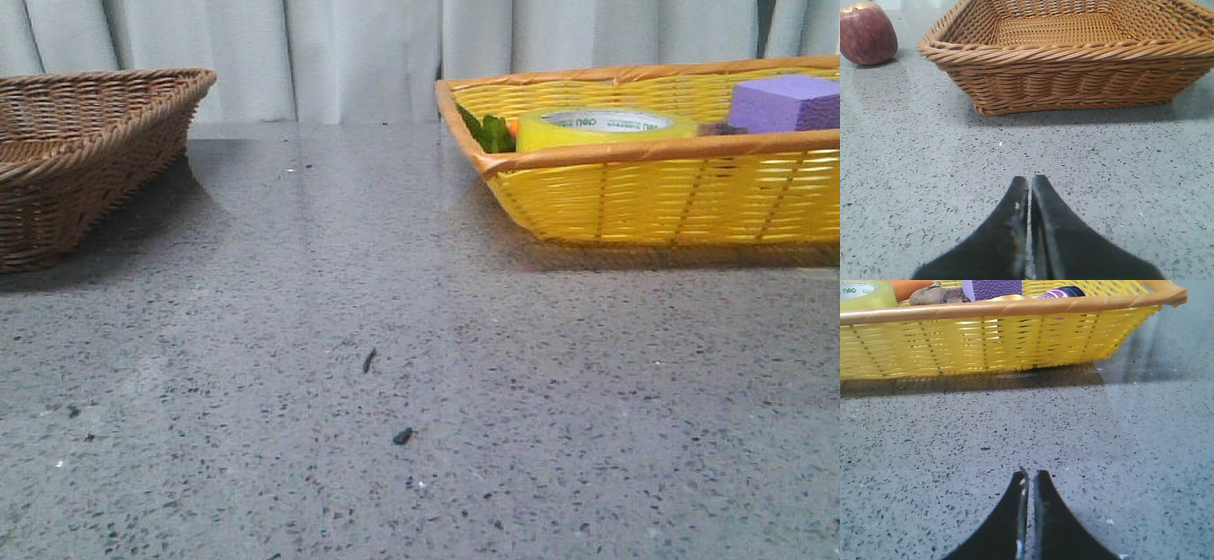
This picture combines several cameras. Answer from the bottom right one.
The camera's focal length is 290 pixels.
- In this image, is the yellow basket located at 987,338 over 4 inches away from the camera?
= yes
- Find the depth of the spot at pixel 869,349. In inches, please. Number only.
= 8.4
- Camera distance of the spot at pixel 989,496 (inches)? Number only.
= 6.4
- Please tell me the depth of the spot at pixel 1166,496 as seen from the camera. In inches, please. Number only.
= 6.4
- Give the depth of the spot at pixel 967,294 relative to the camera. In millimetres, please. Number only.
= 345
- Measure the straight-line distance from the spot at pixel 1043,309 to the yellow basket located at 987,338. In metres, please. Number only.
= 0.049
